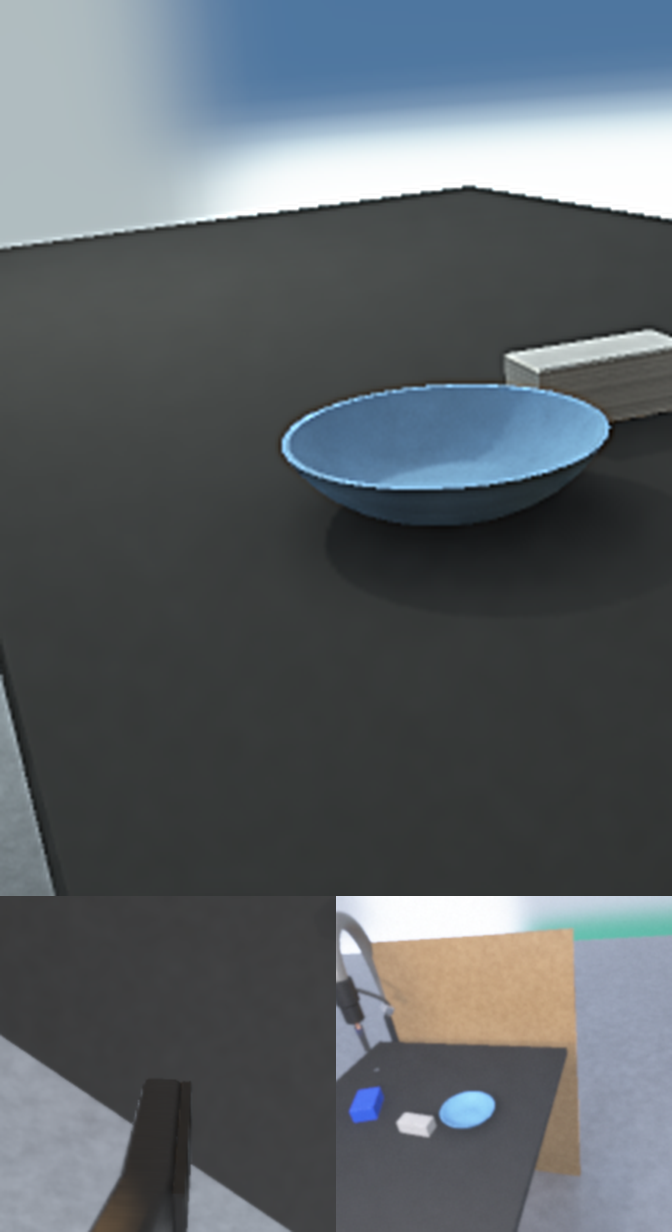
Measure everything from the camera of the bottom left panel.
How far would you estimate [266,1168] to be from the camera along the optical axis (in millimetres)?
261

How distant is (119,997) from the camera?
0.694ft

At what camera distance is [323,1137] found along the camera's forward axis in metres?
0.246

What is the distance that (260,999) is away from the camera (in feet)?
0.678

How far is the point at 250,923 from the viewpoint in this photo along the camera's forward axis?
18.9 cm

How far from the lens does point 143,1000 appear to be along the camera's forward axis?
0.694 feet

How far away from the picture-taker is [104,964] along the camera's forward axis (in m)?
0.203
